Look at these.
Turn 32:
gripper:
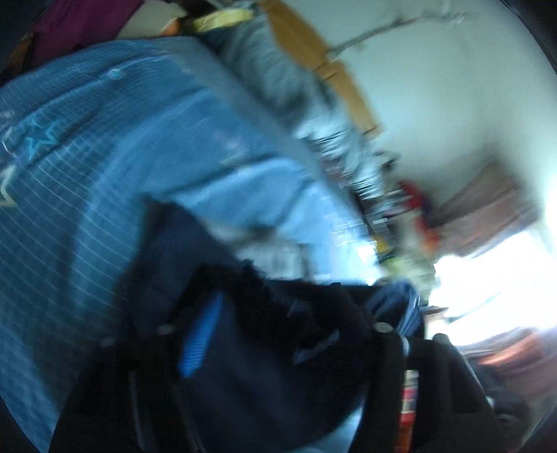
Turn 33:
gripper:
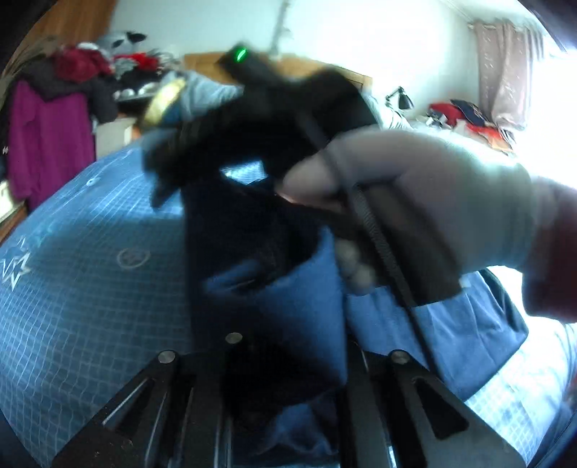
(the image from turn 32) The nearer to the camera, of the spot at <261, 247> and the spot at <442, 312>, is the spot at <261, 247>.
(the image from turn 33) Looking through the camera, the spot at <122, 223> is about 25.8 centimeters away.
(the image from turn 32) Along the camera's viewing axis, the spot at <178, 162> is 28.0 centimeters out.
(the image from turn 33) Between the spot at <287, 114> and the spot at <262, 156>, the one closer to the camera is the spot at <287, 114>.
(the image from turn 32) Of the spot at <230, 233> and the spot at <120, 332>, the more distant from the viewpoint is the spot at <230, 233>.
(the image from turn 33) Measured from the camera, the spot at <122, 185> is 35.6 centimeters away.
